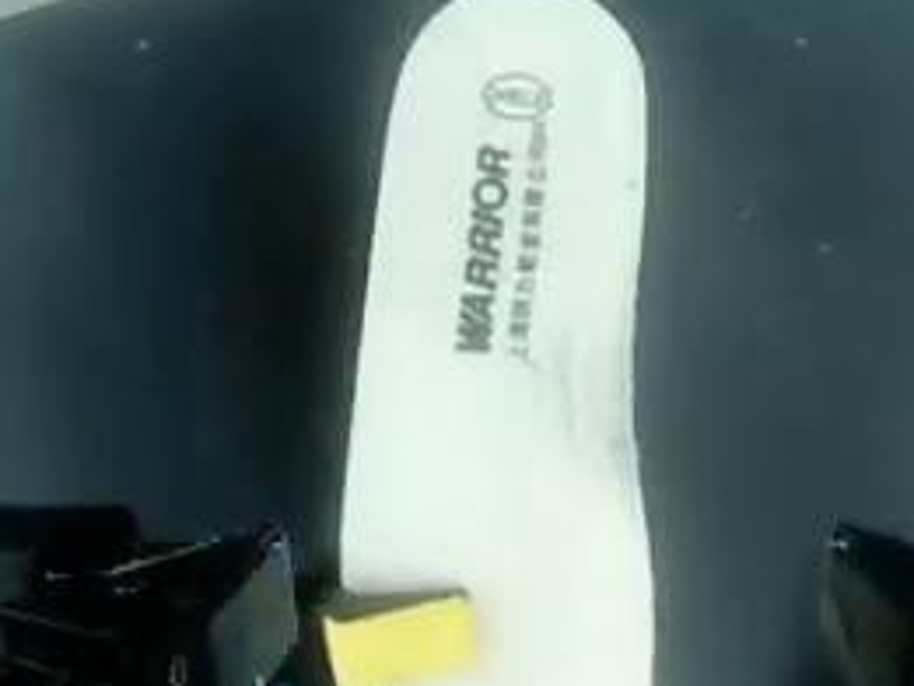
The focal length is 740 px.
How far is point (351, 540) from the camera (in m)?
0.182
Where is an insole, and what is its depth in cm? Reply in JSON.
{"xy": [488, 456], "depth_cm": 18.3}
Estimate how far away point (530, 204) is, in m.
0.183
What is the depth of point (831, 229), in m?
0.307
